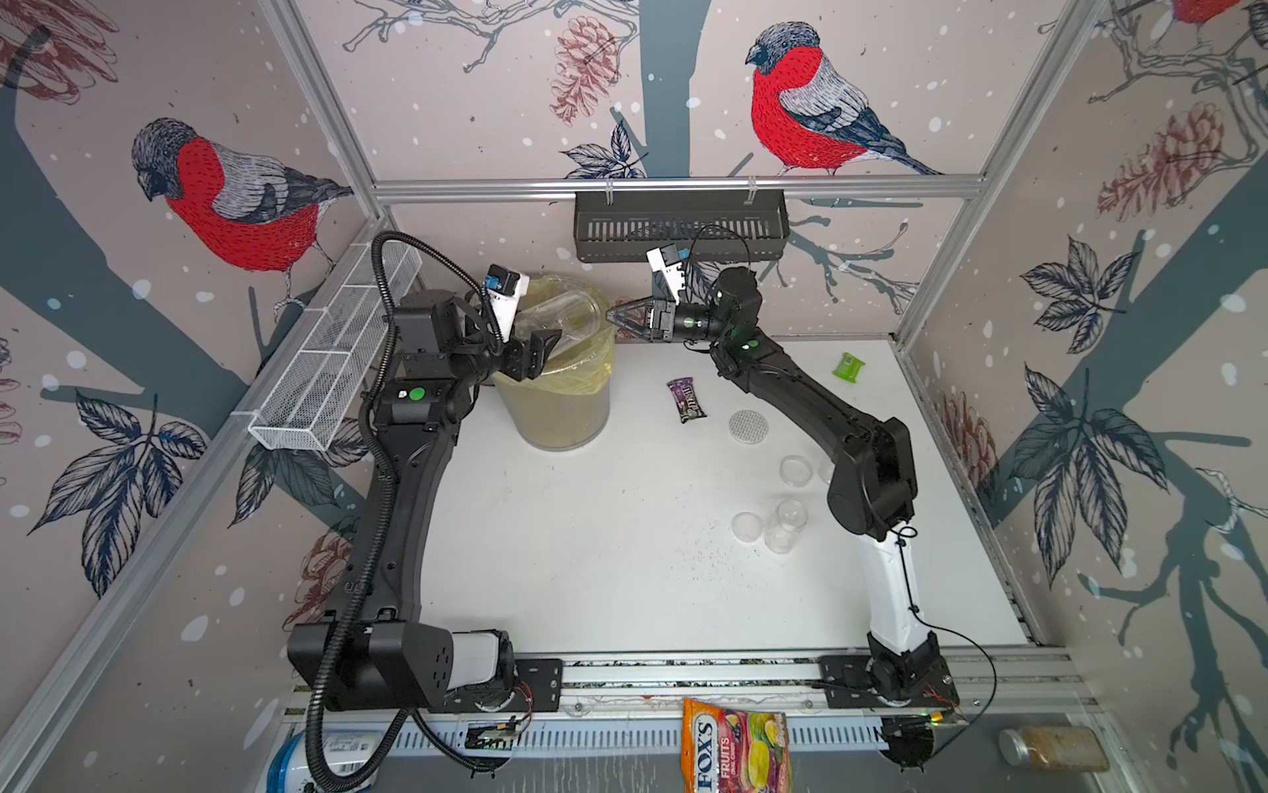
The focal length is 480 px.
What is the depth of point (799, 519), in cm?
82.0
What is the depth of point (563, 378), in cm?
81.0
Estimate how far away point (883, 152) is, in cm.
92.0
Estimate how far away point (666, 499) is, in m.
0.957
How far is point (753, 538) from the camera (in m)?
0.904
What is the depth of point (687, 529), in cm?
91.8
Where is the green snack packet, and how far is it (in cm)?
(848, 368), 115.8 cm
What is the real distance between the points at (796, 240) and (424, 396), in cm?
86.7
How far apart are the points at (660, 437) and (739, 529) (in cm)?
25.4
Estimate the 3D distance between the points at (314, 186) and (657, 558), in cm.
88.7
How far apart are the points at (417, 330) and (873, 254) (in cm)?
98.5
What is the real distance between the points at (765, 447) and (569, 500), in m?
0.429
